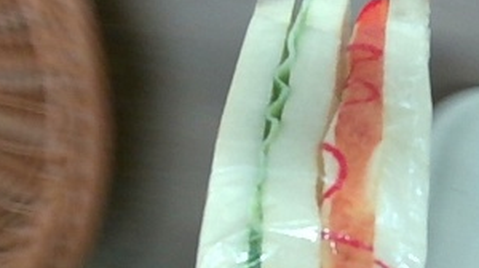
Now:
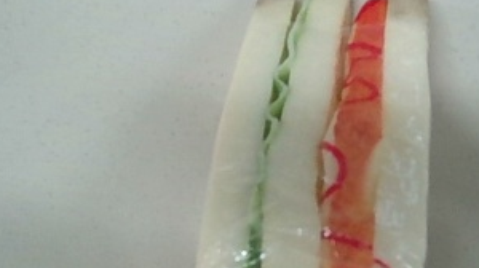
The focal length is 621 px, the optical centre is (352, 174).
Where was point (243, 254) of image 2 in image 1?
moved
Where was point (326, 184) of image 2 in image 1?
moved
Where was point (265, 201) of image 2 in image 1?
moved
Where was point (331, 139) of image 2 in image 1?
moved
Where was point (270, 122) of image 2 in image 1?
moved
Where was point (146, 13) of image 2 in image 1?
out of view
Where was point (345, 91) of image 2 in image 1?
moved
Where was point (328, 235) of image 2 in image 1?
moved
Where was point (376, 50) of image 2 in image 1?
moved
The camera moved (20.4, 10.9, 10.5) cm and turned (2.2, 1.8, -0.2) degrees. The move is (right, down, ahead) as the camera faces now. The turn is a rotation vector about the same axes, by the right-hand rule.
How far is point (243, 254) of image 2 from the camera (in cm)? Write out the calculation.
Same point in image 1: it moved, so can't triangulate
Depth ≈ 11.9 cm
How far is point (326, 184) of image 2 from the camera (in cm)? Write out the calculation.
Same point in image 1: it moved, so can't triangulate
Depth ≈ 12.5 cm
